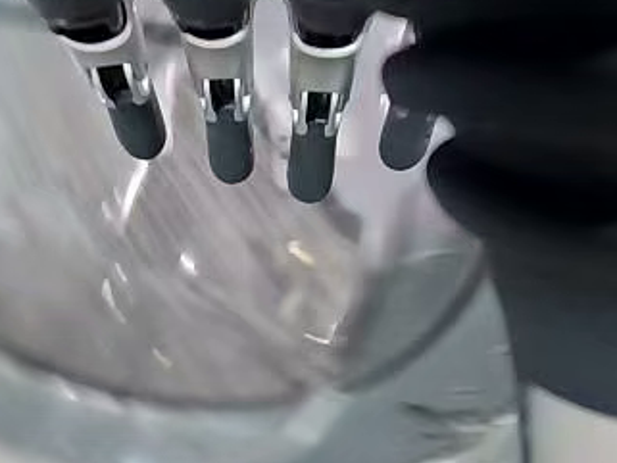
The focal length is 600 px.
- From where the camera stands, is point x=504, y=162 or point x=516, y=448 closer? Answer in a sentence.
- Of point x=504, y=162 and point x=516, y=448, the lower depth value goes to point x=504, y=162.
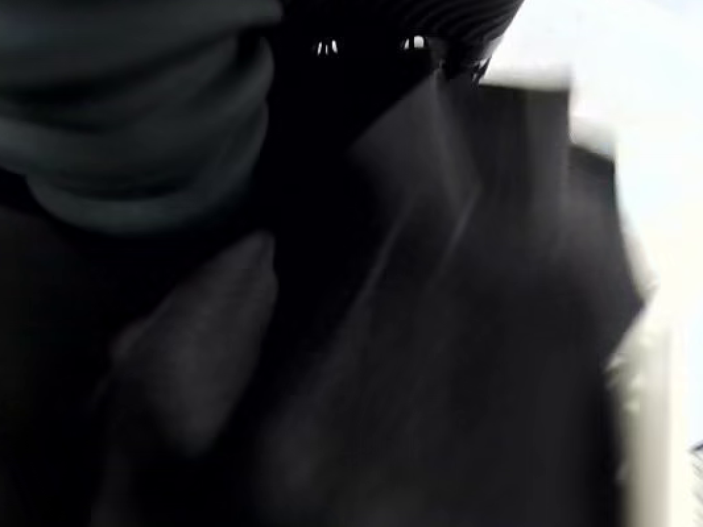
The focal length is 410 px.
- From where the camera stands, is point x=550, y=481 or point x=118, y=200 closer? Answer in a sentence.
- Of point x=550, y=481 and point x=118, y=200, the lower depth value goes to point x=118, y=200.
